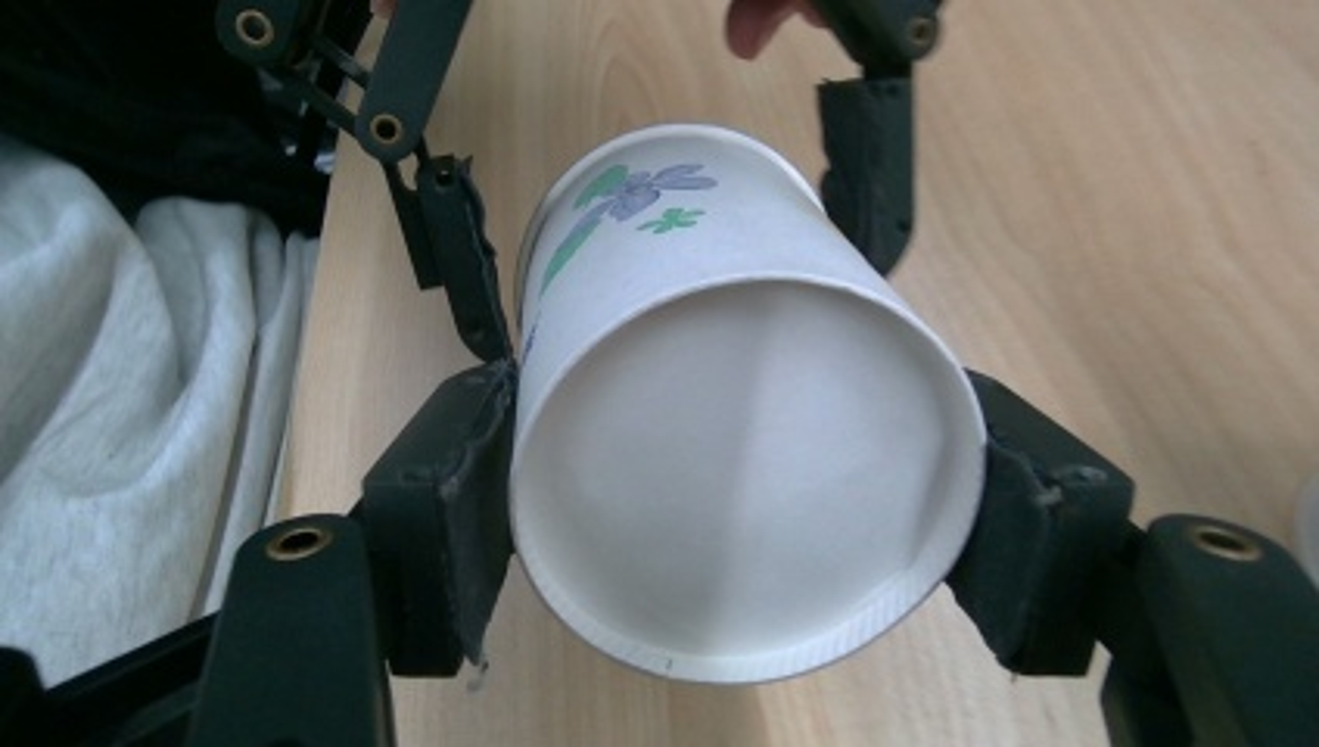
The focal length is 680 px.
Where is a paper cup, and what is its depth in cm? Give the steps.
Position in the image: (748, 443)
Edges: (521, 403), (975, 403)
Apparent size = 975 - 521 = 454 px
Actual size ≈ 4.9 cm
Distance = focal length * actual size / apparent size = 680 * 4.9 / 454 = 7.3 cm
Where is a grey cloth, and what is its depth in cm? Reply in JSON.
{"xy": [153, 303], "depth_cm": 22.7}
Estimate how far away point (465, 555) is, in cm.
7.2
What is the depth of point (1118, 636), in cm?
6.8
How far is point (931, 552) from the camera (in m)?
0.080
